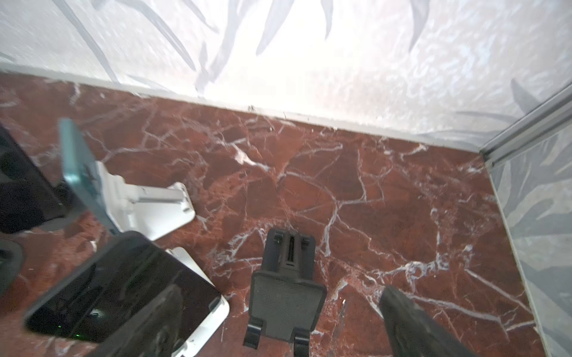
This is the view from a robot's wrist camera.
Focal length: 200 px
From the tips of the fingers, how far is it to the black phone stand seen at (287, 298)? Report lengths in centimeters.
Approximately 11 centimeters.
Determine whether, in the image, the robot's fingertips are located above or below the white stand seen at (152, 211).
Below.
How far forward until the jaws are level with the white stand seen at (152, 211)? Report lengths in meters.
Approximately 0.18 meters.
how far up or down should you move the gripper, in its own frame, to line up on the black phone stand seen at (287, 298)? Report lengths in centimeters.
9 centimeters down.
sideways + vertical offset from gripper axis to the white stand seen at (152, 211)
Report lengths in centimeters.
19 centimeters to the left / 8 centimeters down.
